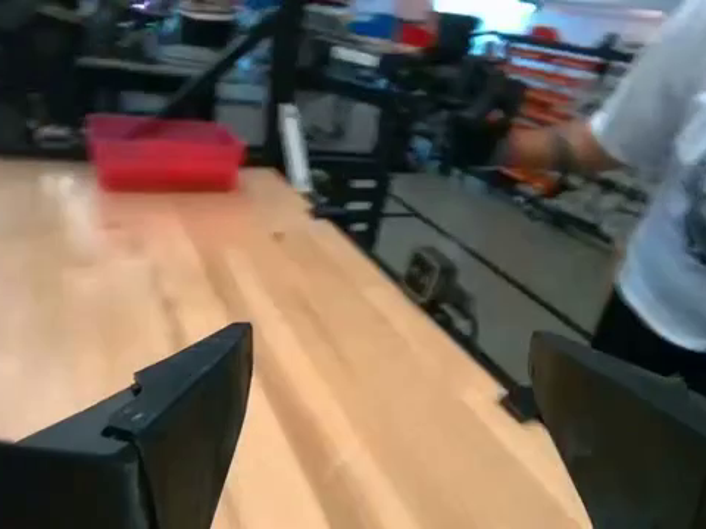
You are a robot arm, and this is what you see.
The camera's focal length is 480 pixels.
distance camera to the point at [549, 260] ... 2949 mm
distance from the point at [218, 397] to the red tray @ [166, 152] ... 592 mm
the red tray @ [166, 152] z-depth ... 608 mm
lens-to-point at [556, 58] distance ... 3591 mm
lens-to-point at [156, 387] distance ... 74 mm
nearer of the point at [153, 184] and the point at [24, 485] ... the point at [24, 485]
closer to camera (the point at [218, 397] vs the point at [590, 33]) ... the point at [218, 397]
